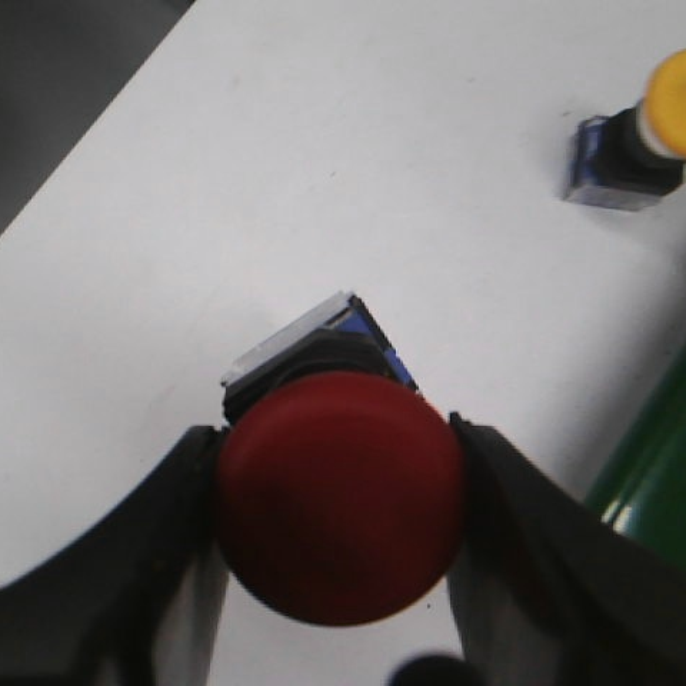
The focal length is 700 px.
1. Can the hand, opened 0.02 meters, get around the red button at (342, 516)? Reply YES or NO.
NO.
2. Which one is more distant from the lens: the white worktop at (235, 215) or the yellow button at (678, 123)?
The white worktop.
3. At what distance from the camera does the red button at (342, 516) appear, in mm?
102 millimeters.
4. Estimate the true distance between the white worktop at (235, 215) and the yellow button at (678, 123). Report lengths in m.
0.166 meters.
